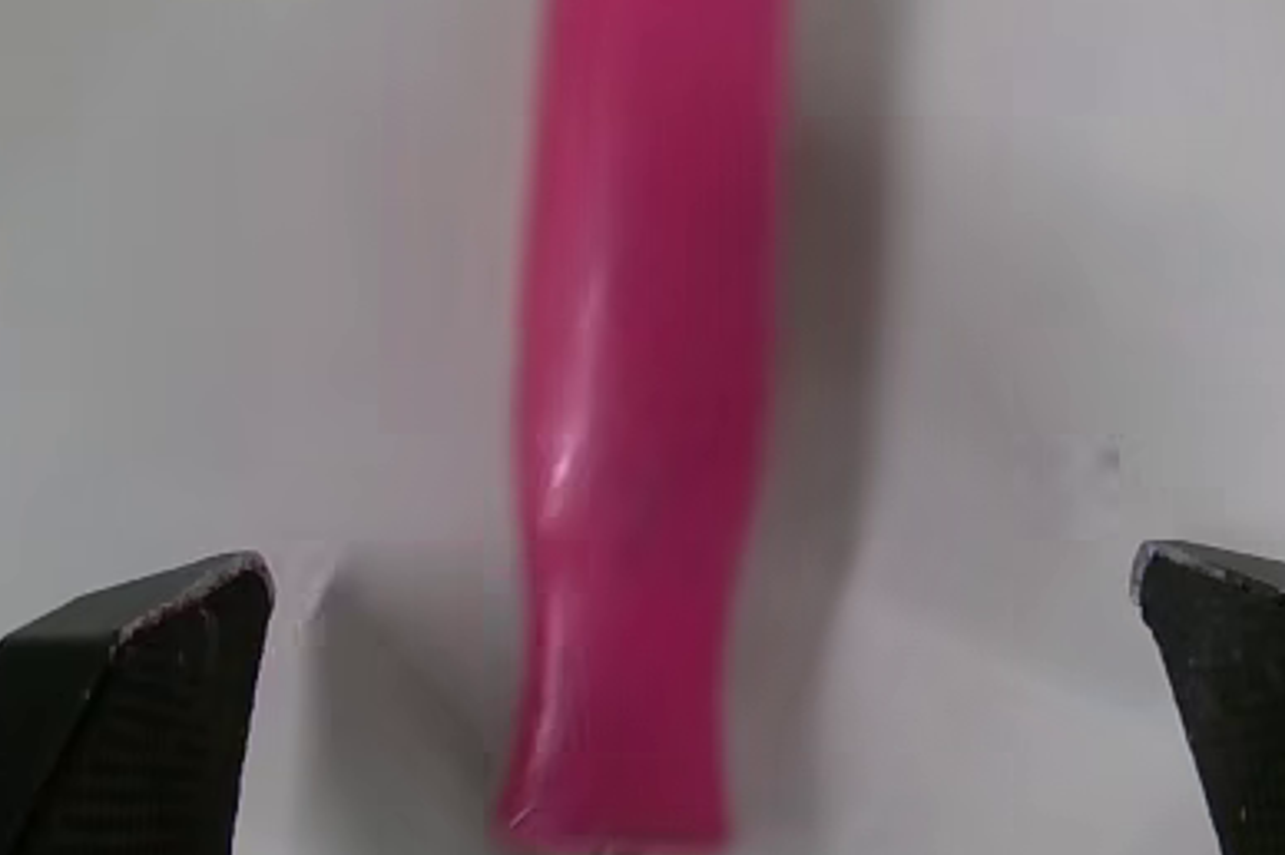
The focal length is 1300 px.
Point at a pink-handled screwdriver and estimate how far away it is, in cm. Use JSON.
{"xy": [640, 293], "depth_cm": 9.4}
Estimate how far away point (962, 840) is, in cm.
10.2
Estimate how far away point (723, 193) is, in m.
0.097
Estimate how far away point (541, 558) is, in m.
0.093
